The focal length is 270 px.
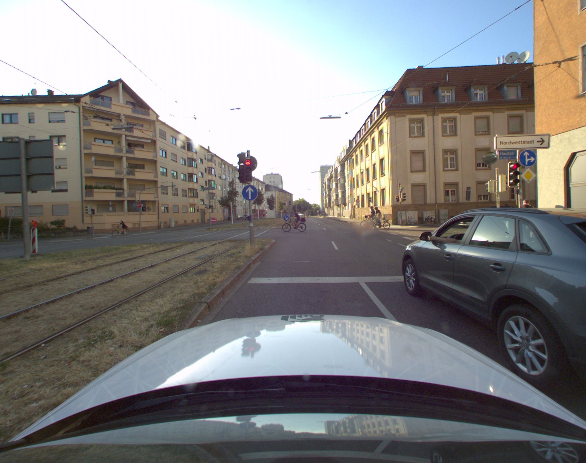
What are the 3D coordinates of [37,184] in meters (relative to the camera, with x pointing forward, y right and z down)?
(9.69, -9.15, -1.71)

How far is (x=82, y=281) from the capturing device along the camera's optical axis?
6.43 metres

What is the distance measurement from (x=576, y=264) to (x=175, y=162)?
48.0 meters

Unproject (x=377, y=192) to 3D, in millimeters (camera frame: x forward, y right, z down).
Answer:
(31817, 10317, -4704)

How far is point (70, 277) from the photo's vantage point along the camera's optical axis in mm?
6995

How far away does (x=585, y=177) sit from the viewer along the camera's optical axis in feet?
28.7

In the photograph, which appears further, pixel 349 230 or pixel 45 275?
pixel 349 230

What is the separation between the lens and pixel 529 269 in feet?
7.70

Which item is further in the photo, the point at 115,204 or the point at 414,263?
the point at 115,204

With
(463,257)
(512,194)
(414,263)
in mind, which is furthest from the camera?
(512,194)

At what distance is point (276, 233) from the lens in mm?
20000

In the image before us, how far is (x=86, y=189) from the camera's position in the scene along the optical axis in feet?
104

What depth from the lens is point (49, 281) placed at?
6514 millimetres

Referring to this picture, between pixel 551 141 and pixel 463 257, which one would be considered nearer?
pixel 463 257

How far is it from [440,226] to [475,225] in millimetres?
856

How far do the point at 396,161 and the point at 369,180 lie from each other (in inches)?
334

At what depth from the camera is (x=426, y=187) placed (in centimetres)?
2658

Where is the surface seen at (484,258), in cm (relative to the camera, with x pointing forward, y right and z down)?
(288, 209, 29)

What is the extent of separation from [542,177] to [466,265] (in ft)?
35.5

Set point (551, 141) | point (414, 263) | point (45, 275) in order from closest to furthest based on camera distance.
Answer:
point (414, 263) → point (45, 275) → point (551, 141)

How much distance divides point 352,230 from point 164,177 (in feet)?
105

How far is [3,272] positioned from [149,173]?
3121cm

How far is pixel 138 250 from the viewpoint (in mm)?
12003
